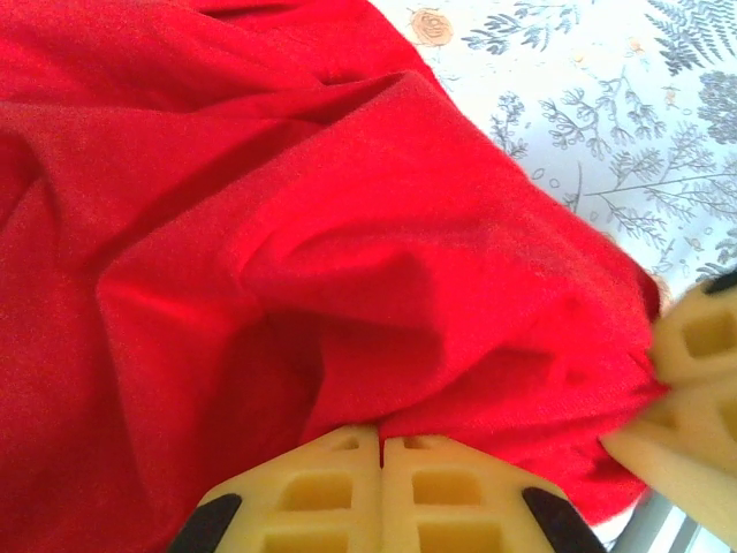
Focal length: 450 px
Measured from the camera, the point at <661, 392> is 0.091m away.
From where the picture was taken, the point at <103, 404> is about 0.116m away.
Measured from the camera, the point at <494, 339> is 0.084m away.
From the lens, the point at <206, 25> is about 0.161m away.
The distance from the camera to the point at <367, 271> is 0.097m.
